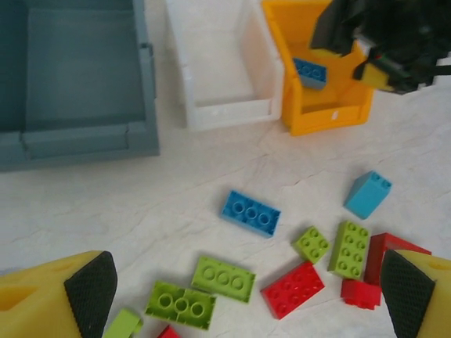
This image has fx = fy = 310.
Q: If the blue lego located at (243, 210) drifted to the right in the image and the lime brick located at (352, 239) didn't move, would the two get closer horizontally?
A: Yes
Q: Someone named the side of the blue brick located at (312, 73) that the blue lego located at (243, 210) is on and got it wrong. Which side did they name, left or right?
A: Right
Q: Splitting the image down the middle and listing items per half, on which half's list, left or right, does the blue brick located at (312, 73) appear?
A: Right
